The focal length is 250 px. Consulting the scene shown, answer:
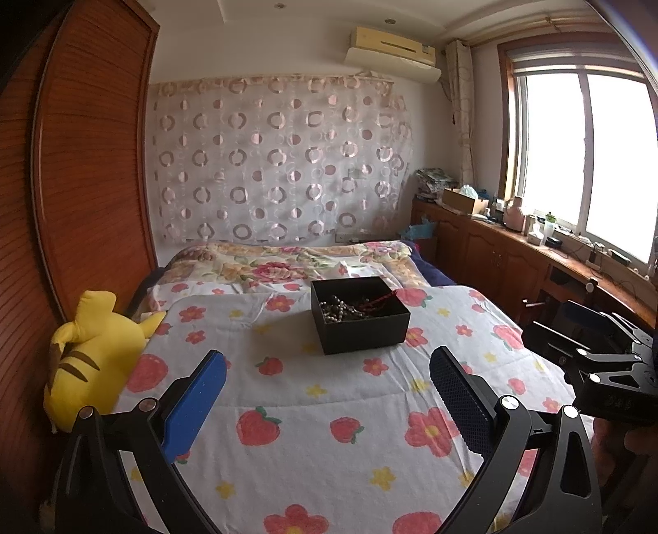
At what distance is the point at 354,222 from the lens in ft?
7.38

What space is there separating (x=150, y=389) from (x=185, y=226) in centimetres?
205.0

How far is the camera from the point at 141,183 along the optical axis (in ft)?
3.04

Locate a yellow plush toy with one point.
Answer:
(95, 353)

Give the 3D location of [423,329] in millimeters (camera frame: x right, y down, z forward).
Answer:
(164, 86, 409)

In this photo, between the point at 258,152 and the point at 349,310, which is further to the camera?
the point at 258,152

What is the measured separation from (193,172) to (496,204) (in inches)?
96.96

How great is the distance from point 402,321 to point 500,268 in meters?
1.40

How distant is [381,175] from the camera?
2.09 metres

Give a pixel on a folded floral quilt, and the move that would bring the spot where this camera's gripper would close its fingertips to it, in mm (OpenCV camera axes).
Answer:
(288, 263), offset (-211, -119, 1195)

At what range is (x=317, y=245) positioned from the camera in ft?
7.51

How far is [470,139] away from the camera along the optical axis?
173.7 centimetres

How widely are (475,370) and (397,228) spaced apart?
2.18 meters

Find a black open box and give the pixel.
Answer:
(360, 316)

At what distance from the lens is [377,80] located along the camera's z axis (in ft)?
5.55

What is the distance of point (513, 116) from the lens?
4.283 feet

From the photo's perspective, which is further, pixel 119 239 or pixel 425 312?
pixel 119 239

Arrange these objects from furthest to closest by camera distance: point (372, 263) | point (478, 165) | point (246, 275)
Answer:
point (478, 165) > point (372, 263) > point (246, 275)

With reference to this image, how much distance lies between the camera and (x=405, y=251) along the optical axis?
144.3 cm

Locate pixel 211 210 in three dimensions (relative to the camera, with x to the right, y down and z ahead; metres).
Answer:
(-0.990, -0.590, 1.933)
